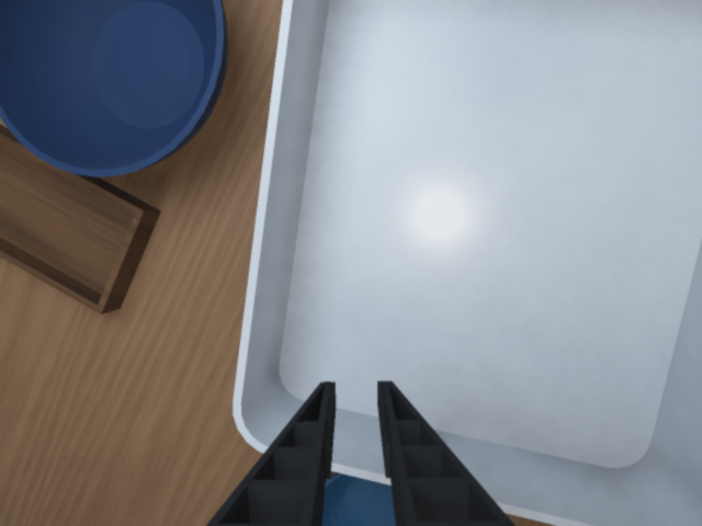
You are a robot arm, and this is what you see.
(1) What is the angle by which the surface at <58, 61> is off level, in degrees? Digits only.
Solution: 47
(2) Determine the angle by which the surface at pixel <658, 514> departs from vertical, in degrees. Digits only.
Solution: 0
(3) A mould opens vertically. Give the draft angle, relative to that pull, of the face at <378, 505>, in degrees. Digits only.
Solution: 90
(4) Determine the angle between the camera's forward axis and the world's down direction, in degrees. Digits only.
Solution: 11
